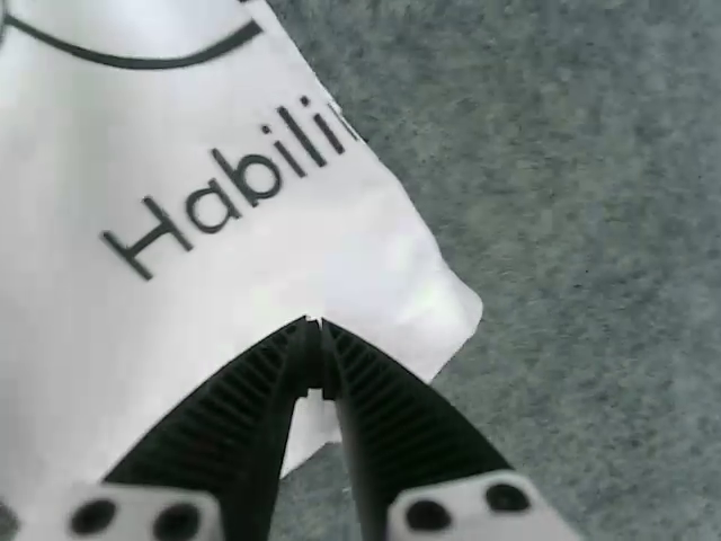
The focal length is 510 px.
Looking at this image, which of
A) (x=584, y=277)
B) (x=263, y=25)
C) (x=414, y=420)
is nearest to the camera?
(x=414, y=420)

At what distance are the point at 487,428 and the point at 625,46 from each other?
13.6 centimetres

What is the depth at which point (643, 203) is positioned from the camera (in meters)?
0.170

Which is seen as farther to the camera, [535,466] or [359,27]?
[535,466]

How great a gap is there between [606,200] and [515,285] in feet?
0.133

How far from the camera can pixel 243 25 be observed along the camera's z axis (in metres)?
0.147

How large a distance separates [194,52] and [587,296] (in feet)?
0.483

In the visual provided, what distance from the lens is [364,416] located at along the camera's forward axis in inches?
3.77

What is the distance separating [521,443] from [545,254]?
0.073m

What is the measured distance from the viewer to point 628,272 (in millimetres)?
175

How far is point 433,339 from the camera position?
0.158m

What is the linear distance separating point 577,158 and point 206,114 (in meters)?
0.118

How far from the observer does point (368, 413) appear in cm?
9.6

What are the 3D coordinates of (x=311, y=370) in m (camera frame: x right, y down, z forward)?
(-0.010, 0.025, 0.119)

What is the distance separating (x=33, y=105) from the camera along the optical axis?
14.5 cm

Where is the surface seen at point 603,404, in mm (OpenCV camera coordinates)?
(92, 52, 189)

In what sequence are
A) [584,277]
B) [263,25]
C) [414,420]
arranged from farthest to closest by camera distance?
[584,277]
[263,25]
[414,420]

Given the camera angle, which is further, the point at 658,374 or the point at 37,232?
the point at 658,374

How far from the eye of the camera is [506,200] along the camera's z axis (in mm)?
169

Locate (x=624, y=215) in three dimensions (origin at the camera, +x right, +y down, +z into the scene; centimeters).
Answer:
(9.0, -1.6, 17.1)

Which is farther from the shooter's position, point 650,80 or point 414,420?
point 650,80

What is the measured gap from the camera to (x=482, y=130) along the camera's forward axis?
166 mm
